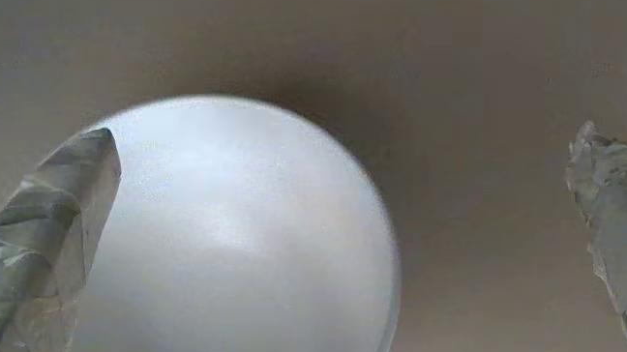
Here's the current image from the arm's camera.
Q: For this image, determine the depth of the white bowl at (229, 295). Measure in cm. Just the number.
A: 21.5
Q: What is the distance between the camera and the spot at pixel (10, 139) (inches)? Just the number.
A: 10.5
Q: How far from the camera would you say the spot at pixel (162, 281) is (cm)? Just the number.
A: 21.1
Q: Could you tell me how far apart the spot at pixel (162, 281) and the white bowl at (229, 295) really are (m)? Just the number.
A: 0.024
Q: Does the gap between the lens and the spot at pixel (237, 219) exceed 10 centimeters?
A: yes
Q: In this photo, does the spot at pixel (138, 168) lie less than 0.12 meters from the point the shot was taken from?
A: no
